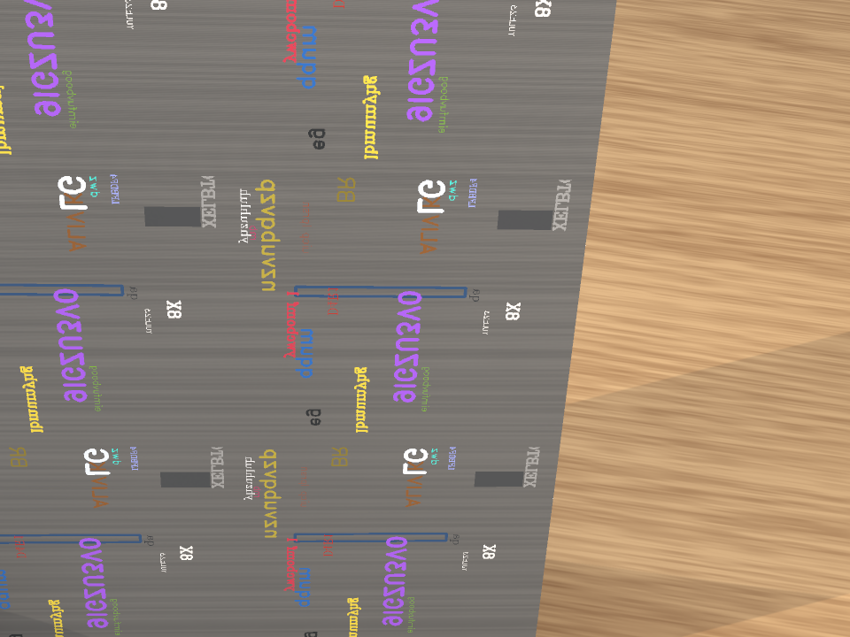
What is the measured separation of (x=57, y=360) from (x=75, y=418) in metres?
0.02

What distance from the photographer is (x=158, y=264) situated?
0.45m

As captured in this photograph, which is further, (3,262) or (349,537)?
(349,537)

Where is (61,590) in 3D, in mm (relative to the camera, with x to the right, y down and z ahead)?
(-110, 83, 516)

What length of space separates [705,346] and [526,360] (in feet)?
0.79

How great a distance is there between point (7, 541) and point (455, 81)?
0.654 ft

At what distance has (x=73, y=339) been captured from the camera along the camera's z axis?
0.46 metres

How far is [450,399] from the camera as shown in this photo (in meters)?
0.48

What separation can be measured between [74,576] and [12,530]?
1.00 inches

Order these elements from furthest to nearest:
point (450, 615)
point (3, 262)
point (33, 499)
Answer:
point (450, 615)
point (33, 499)
point (3, 262)

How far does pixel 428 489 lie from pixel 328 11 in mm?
158

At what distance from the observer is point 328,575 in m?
0.52

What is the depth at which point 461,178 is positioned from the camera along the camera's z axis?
1.426ft

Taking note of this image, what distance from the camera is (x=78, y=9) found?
400mm

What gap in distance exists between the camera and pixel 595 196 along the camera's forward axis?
2.573 ft

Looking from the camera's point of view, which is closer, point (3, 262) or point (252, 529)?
point (3, 262)

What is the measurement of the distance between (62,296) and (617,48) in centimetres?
51.3

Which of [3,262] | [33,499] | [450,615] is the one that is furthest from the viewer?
[450,615]

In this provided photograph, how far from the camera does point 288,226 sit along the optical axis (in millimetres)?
441

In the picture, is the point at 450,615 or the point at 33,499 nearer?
the point at 33,499

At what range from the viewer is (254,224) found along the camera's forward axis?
43.9cm

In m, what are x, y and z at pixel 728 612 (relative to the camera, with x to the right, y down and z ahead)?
(0.103, 0.100, 0.578)

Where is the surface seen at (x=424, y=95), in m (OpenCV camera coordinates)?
(0.000, -0.055, 0.419)
